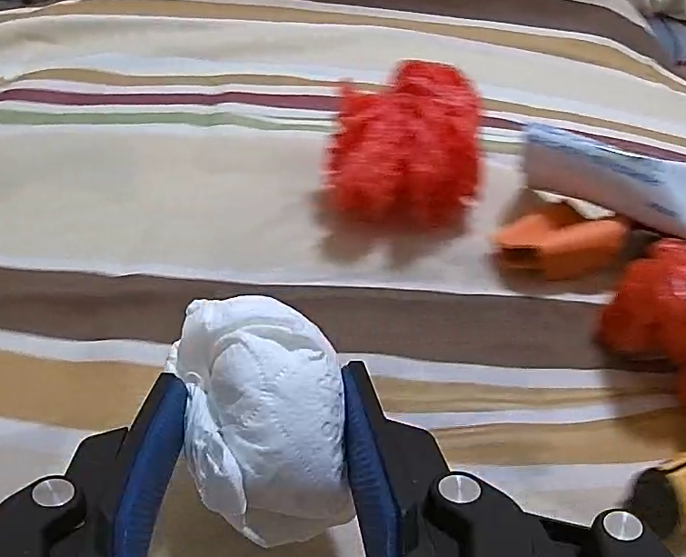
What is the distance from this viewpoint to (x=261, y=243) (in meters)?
0.20

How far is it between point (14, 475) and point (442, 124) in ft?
0.60

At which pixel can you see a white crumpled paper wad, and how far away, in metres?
(266, 418), 0.103 metres

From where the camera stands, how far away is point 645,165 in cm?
19.3

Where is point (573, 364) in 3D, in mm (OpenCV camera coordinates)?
(81, 30, 181)

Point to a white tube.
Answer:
(615,182)

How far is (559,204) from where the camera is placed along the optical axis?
0.727 ft

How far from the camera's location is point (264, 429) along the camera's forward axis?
4.03 inches

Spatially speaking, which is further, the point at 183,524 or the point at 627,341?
the point at 627,341

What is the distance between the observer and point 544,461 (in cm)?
15.6

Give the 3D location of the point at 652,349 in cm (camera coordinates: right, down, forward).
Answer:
(10.8, 2.5, 17.1)

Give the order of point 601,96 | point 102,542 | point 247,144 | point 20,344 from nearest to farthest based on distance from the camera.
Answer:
point 102,542, point 20,344, point 247,144, point 601,96

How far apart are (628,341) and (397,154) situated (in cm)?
10.5

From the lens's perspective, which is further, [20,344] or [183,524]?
[20,344]

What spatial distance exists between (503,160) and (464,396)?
0.438ft

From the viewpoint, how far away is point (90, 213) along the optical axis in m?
0.20

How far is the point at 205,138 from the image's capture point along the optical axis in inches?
9.44

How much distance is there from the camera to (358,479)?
0.313ft

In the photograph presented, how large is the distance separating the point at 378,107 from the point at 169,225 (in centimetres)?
9.1

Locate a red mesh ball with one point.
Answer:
(406, 155)
